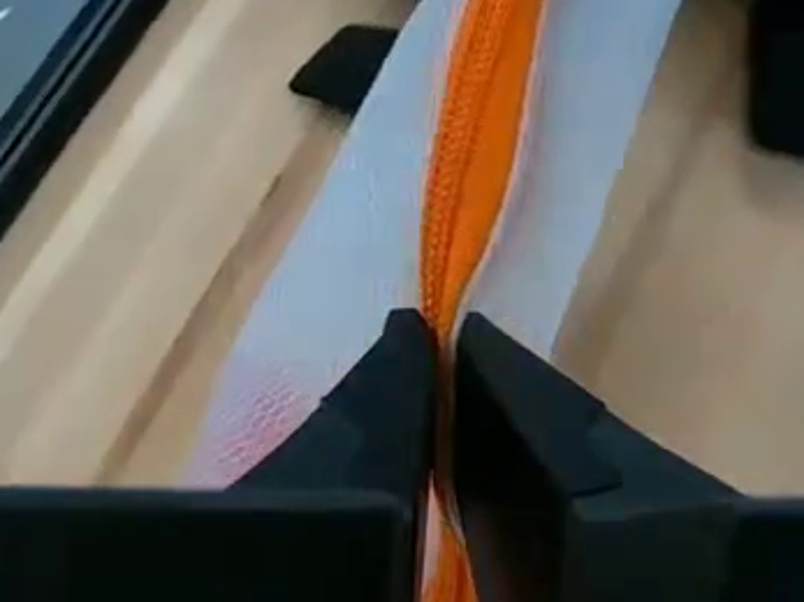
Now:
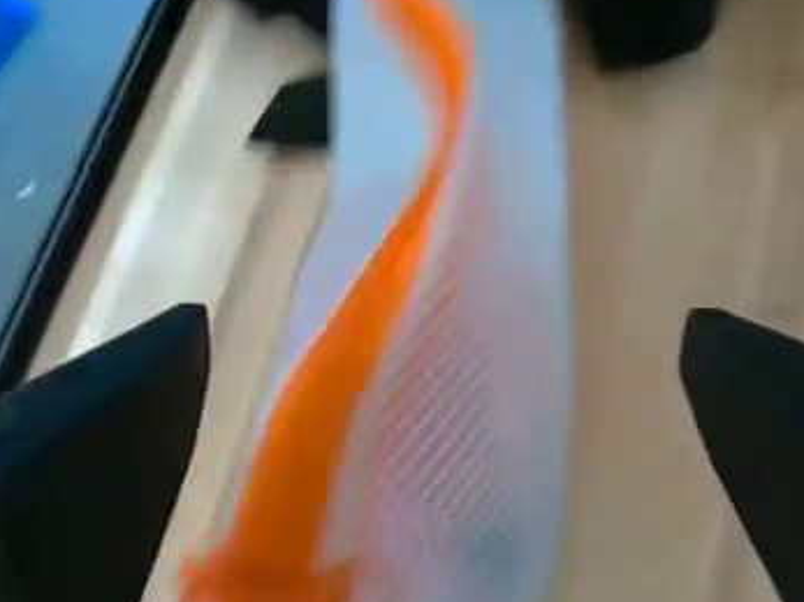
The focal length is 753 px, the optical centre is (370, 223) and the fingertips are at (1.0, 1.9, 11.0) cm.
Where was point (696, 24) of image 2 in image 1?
out of view
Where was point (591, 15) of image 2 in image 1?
[761, 74]
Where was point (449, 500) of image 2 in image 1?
out of view
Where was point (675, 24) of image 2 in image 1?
out of view
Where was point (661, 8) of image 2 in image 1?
out of view
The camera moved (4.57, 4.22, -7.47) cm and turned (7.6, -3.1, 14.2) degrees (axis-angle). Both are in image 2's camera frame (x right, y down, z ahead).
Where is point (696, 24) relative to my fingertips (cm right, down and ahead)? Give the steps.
In image 1: out of view, so can't triangulate
Estimated depth: about 30.8 cm
Right of the camera = (x - centre x) * depth / focal length = (696 - 370) * 30.8 / 753 = 13.3 cm
Down from the camera = (y - centre y) * depth / focal length = (24 - 223) * 30.8 / 753 = -8.1 cm
Offset = (right, down, depth) - fingertips = (13.3, -8.1, 30.8) - (1.0, 1.9, 11.0) = (12.3, -10.0, 19.8) cm
Between the fingers? no
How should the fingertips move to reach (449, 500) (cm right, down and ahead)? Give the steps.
In image 1: out of view, so can't triangulate
Estimated depth: about 12.6 cm
Right of the camera = (x - centre x) * depth / focal length = (449 - 370) * 12.6 / 753 = 1.3 cm
Down from the camera = (y - centre y) * depth / focal length = (500 - 223) * 12.6 / 753 = 4.6 cm
Offset = (right, down, depth) - fingertips = (1.3, 4.6, 12.6) - (1.0, 1.9, 11.0) = (0.3, 2.7, 1.6) cm
Between the fingers? no
